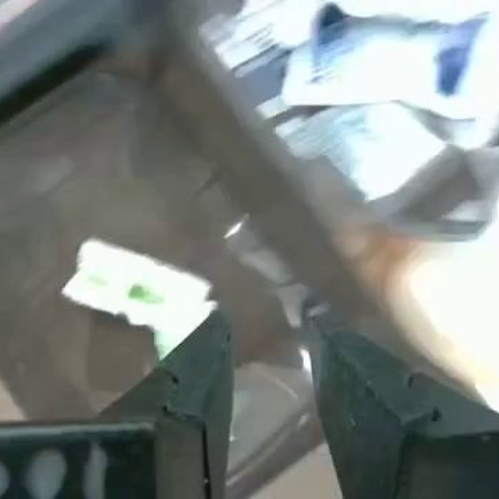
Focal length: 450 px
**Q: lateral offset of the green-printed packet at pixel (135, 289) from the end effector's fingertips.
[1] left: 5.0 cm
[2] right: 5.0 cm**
[1]

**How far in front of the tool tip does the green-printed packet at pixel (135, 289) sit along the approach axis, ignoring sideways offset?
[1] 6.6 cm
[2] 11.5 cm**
[1]

